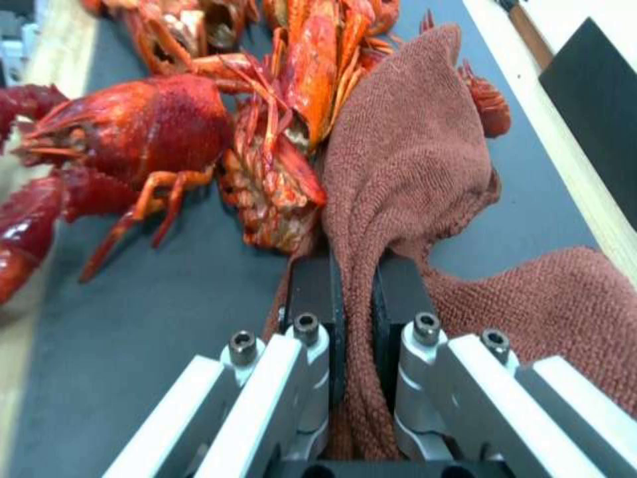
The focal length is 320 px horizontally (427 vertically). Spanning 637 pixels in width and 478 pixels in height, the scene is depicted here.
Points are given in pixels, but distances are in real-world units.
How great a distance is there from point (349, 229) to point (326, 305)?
0.028 meters

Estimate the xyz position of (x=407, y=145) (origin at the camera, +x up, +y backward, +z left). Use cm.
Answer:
(3.1, -13.8, -3.7)

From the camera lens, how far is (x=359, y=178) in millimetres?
126

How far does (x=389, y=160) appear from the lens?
5.06 inches

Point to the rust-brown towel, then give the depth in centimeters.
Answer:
(405, 152), 13.1 centimeters

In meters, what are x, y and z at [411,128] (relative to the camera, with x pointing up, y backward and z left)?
(0.037, -0.141, -0.040)

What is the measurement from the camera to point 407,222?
0.415 ft

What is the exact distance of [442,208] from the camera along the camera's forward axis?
0.138 meters

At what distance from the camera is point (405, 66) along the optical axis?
146 millimetres

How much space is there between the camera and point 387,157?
0.132 metres

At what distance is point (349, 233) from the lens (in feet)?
0.394

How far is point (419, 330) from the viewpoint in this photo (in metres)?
0.089
